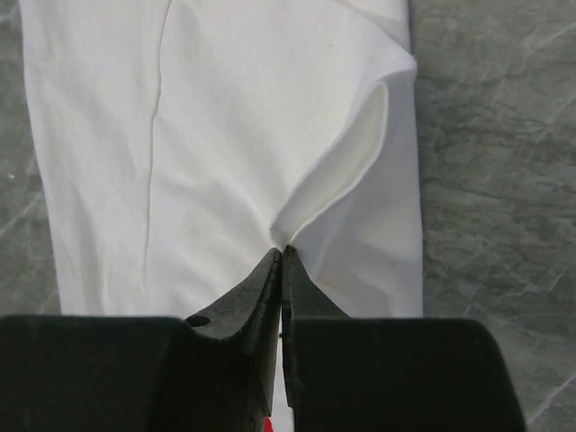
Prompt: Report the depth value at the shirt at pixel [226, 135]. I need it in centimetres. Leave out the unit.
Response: 20.1

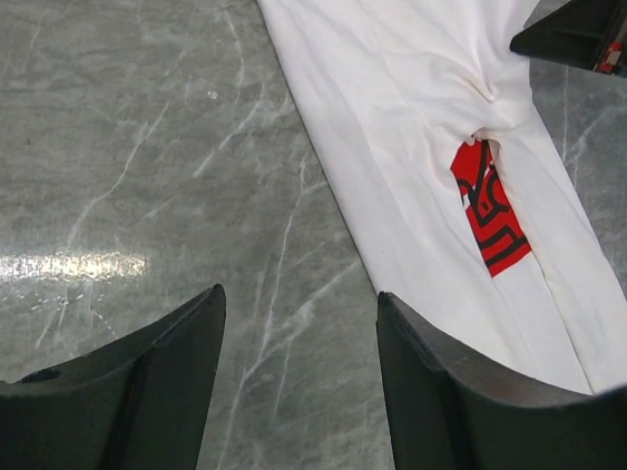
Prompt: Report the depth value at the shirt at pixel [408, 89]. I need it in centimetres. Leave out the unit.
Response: 39.3

